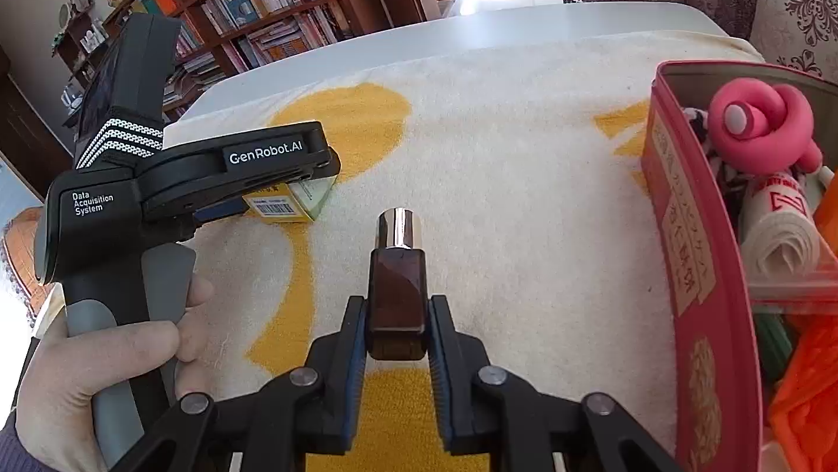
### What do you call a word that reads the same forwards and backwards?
It is called a palindrome.

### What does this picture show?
A black gripper holds a small dark bottle with a shiny metallic cap above a table covered with a cream and yellow cloth.

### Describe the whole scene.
Two gripper jaws hold a little bottle over a cloth-covered table, while a gloved hand on the left holds another black device with a small box in its grip. On the right is an open reddish box filled with assorted things, including a pink coiled item and something bright orange. Shelves of books stand in the background.

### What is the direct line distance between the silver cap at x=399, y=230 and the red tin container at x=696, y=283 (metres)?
roughly 0.115 m

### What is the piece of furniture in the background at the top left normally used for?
It is a bookshelf, used for storing and displaying books.

